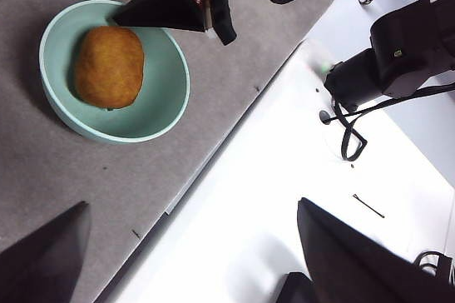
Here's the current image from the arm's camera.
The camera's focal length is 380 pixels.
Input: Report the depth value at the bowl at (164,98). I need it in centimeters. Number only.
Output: 33.3
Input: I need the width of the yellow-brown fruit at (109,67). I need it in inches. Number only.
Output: 2.2
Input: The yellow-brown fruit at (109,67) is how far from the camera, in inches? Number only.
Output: 11.5
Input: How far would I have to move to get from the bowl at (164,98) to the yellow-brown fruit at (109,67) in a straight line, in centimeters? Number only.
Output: 6.0
